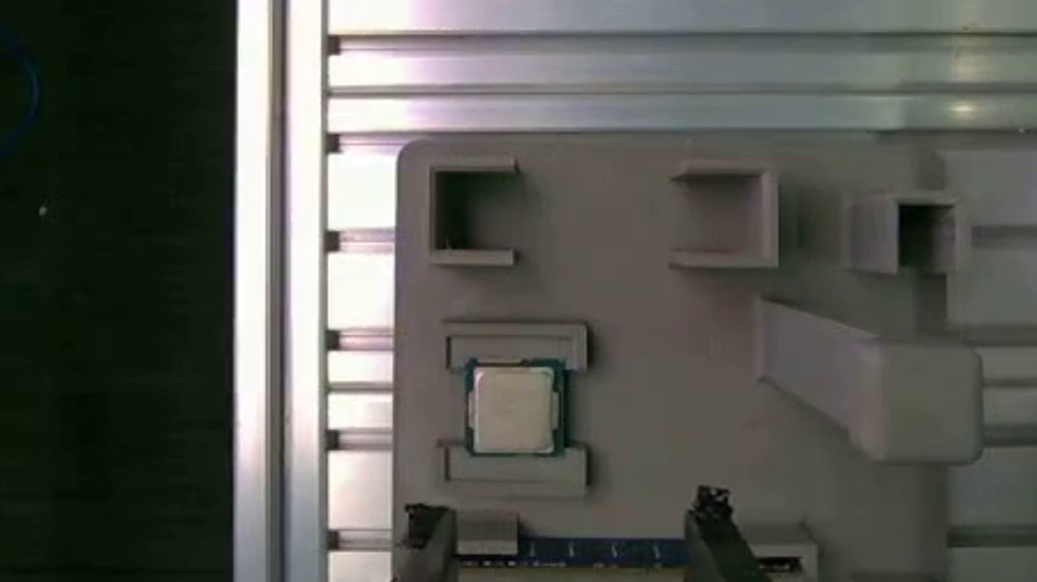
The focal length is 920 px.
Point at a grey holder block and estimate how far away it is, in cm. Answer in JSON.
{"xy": [901, 396], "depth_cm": 22.0}
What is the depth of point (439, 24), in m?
0.373
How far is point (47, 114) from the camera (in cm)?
123.6
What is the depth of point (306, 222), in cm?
37.1
